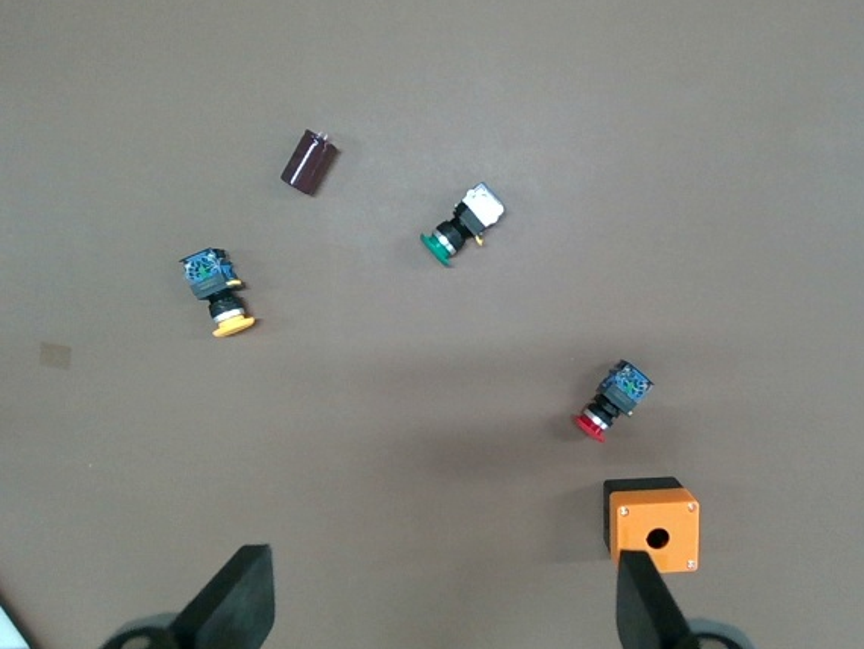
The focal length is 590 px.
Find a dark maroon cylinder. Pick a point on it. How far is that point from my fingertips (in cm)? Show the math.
Where the fingertips would meet: pixel (450, 561), depth: about 16.4 cm
Dark maroon cylinder: pixel (314, 155), depth: about 52.4 cm
Ahead = object depth - fingertip depth = 52.4 - 16.4 = 36.0 cm
Right of the fingertips: about -14.6 cm
Down from the fingertips: about -23.3 cm
Total distance = sqrt(ahead^2 + right^2 + down^2) = sqrt(36.0^2 + (-14.6)^2 + (-23.3)^2) = 45.3 cm
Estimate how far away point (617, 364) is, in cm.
57.9
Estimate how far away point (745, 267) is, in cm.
57.0
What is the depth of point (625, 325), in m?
0.578
